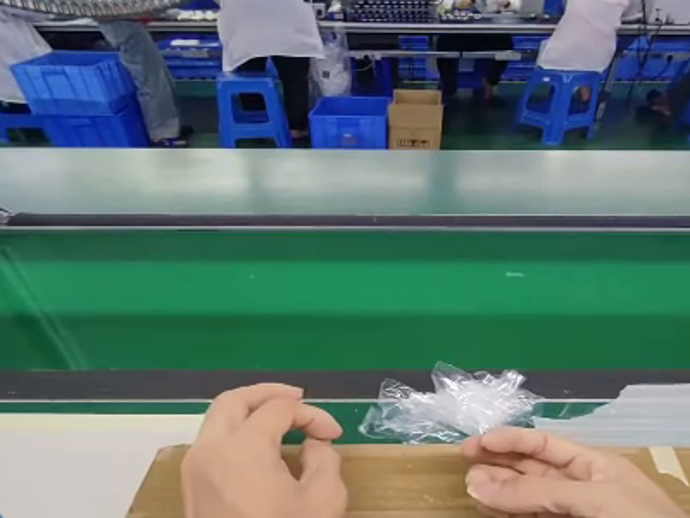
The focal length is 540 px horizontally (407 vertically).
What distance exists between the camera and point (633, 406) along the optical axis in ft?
1.165

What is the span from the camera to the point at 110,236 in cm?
83.4

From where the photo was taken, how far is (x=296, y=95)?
3551mm

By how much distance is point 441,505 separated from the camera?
0.920ft

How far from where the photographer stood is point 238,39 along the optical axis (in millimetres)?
3180

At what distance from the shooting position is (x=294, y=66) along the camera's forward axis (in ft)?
11.453

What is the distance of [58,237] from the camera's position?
0.828 metres

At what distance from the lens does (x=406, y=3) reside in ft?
12.091

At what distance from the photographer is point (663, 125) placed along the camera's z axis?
4223 millimetres
